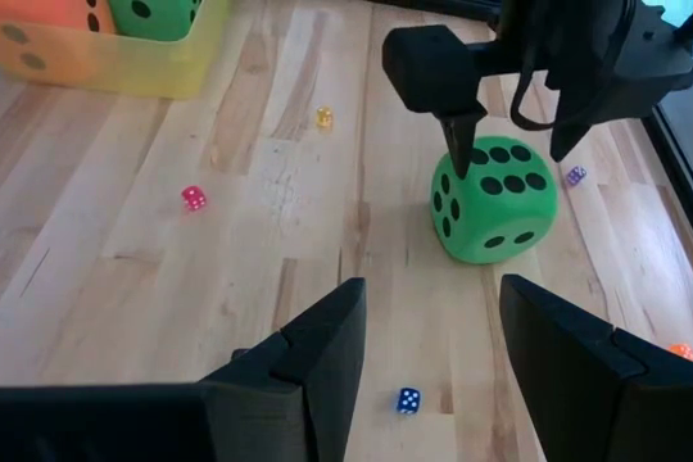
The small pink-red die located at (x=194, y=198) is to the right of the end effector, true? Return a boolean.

False

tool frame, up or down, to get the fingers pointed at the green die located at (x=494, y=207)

Move the gripper down.

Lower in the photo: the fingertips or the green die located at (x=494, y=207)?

In the photo, the fingertips appear lower than the green die located at (x=494, y=207).

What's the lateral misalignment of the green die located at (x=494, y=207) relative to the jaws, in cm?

From here, 5.5 centimeters right.

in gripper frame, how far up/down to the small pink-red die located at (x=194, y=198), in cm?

The gripper should go 3.8 centimeters down.

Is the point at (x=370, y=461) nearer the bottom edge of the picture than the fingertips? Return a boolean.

True.

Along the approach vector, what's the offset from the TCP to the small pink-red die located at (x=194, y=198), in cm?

22.5 centimeters from the fingertips.

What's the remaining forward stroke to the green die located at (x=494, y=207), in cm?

Looks like 18.9 centimeters.

